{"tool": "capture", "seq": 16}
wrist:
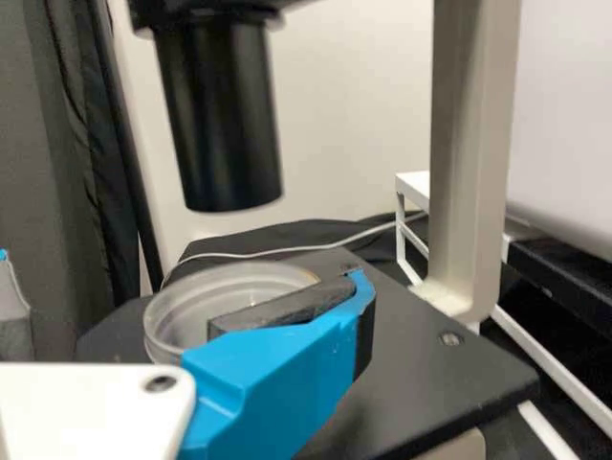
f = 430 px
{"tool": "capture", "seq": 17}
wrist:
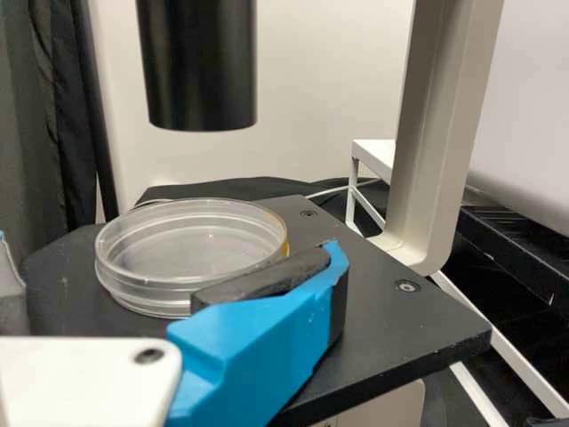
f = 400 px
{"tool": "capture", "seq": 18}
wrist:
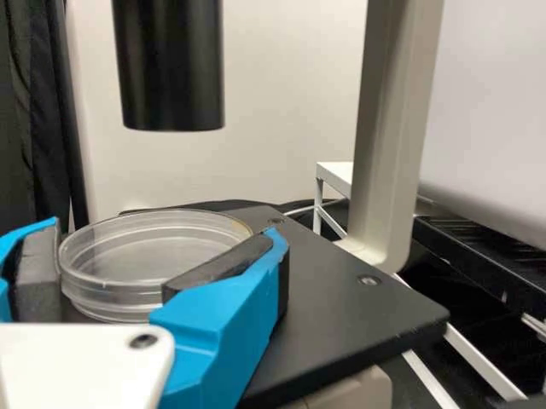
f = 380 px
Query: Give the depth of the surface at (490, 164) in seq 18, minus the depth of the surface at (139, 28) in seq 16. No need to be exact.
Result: 13 cm.
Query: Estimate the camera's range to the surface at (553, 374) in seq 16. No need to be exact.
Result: Approx. 35 cm.
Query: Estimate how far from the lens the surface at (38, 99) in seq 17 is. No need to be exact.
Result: Approx. 78 cm.
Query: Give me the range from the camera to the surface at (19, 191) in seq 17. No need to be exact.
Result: Approx. 78 cm.
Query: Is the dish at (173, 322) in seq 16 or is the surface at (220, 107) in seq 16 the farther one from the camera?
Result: The dish at (173, 322) in seq 16.
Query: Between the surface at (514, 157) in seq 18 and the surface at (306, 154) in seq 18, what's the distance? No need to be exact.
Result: Approx. 70 cm.
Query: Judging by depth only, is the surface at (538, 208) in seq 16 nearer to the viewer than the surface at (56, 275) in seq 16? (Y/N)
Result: Y.
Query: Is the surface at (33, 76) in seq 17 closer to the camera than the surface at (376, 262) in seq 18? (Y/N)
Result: N.
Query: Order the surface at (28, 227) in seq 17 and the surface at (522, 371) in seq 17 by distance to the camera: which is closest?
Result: The surface at (522, 371) in seq 17.
